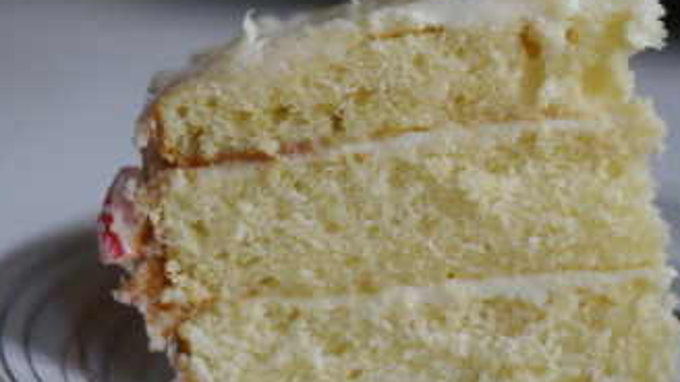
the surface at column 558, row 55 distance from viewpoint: 40.4 centimetres
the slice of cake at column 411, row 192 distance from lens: 40.9 centimetres
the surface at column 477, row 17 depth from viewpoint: 40.2 centimetres
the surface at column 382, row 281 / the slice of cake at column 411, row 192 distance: 1.7 centimetres
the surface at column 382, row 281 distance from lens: 41.4 centimetres
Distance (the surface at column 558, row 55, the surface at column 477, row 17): 1.5 centimetres
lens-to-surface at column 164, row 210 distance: 40.4 centimetres
